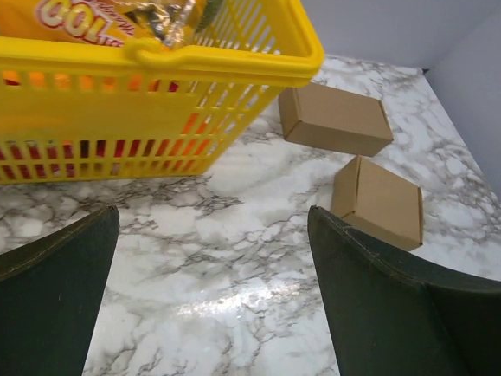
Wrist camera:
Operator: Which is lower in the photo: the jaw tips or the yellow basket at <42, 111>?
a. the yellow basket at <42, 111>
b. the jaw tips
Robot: b. the jaw tips
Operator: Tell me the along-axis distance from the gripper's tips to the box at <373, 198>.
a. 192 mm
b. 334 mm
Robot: a. 192 mm
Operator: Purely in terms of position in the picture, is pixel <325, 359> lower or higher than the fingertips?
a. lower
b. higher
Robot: a. lower
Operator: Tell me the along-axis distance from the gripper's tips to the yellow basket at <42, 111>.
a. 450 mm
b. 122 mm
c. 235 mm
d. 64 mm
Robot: b. 122 mm
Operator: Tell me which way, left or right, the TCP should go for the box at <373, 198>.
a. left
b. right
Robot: b. right
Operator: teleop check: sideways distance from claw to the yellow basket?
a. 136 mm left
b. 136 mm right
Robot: a. 136 mm left
